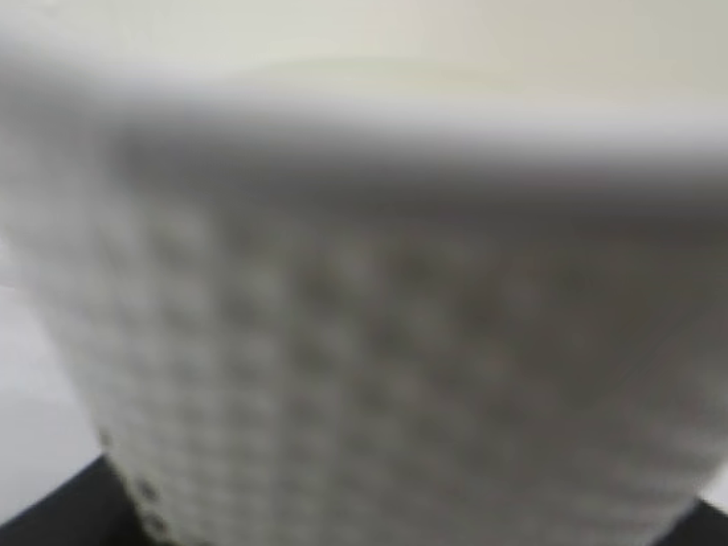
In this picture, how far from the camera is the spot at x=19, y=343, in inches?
10 in
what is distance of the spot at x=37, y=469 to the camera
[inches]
8 in
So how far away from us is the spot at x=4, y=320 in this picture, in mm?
253 mm
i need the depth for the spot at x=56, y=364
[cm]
24 cm
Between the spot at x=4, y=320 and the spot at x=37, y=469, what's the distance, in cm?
7 cm
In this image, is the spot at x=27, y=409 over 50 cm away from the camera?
nope
